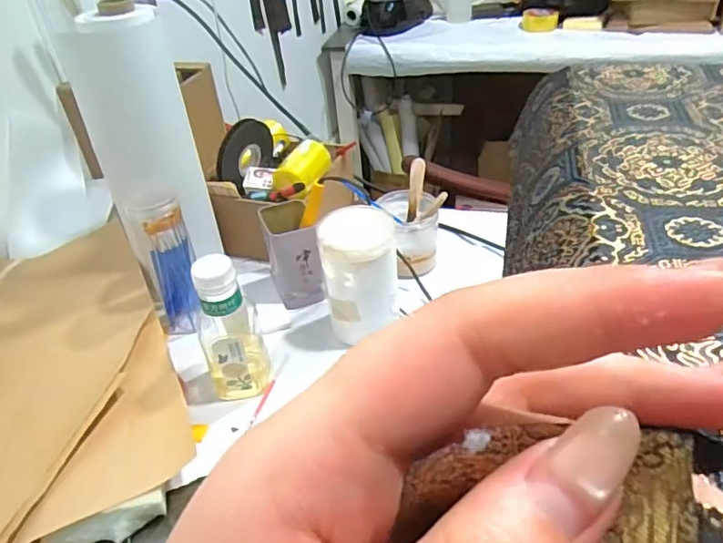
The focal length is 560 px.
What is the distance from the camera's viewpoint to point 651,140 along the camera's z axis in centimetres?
23.0

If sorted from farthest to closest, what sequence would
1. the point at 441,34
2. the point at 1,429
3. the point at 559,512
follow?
the point at 441,34 > the point at 1,429 > the point at 559,512

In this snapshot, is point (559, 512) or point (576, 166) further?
point (576, 166)

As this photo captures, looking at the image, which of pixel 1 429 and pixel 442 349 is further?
pixel 1 429

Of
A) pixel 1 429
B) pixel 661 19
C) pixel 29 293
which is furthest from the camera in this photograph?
pixel 661 19

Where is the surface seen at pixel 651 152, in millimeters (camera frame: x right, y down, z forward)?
(115, -47, 223)

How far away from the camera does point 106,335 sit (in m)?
0.703

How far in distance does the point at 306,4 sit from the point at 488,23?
54.2 cm

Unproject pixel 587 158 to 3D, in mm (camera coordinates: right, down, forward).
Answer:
(90, -45, 224)

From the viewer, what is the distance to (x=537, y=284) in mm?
95

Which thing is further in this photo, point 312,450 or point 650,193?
point 650,193

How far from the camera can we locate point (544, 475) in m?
0.089

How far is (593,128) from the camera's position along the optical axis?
0.245m

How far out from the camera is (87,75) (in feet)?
1.820

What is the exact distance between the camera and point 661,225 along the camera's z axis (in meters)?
0.184

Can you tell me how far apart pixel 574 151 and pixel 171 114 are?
524 millimetres

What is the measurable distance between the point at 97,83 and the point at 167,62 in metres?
0.085

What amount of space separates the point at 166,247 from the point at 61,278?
0.618ft

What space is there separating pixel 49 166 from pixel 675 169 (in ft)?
2.577

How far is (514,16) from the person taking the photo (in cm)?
165.2

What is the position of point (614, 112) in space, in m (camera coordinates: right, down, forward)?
(0.115, -0.072, 0.255)

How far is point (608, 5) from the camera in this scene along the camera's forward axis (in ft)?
5.023

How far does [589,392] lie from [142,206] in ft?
1.923
